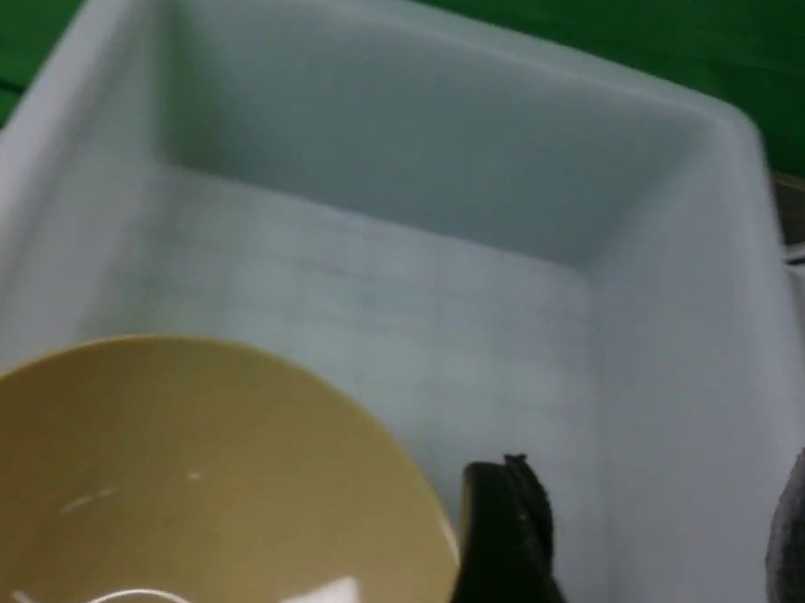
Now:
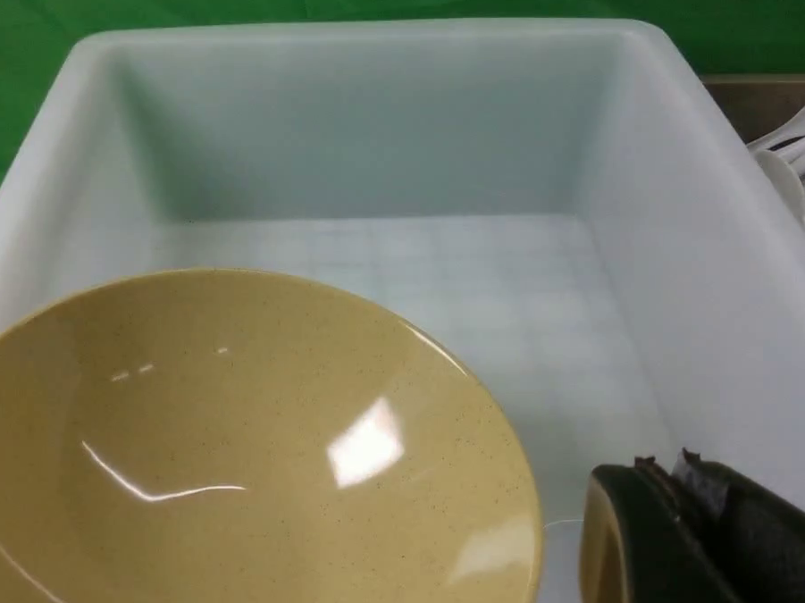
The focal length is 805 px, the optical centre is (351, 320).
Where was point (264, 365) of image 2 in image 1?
[248, 444]
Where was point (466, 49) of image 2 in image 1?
[538, 86]
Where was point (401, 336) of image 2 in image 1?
[402, 453]
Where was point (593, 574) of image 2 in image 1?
on the gripper
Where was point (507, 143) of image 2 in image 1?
[545, 187]
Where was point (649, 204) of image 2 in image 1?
[671, 313]
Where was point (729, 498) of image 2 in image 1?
on the gripper
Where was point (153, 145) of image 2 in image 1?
[168, 81]
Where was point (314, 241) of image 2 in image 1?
[315, 230]
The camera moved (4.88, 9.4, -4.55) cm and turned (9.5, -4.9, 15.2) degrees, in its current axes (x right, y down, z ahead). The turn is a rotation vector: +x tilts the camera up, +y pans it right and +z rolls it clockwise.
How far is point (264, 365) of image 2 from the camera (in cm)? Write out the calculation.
Same point in image 1: (248, 444)
Lens distortion: small
With the camera's turn undone = (248, 444) rotated by (-9.5, 4.9, -15.2) degrees = (369, 598)
Shift in y = 598 - 365 = 233 px
Pixels from centre = 598 - 320 = 278 px
Depth = (focal length * move down - pixels from centre * move ahead) / shift = (805 * 9.4 - 278 * (-4.55)) / 233 = (7567 - (-1264.9)) / 233 = 8831.9 / 233 = 37.9 cm
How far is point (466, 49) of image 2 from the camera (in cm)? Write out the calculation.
Same point in image 1: (538, 86)
Lens distortion: small
With the camera's turn undone = (538, 86) rotated by (-9.5, 4.9, -15.2) degrees = (553, 172)
Shift in y = 172 - 49 = 123 px
Pixels from centre = 172 - 320 = -148 px
Depth = (focal length * move down - pixels from centre * move ahead) / shift = (805 * 9.4 - (-148) * (-4.55)) / 123 = (7567 - 673.4) / 123 = 6893.6 / 123 = 56.0 cm
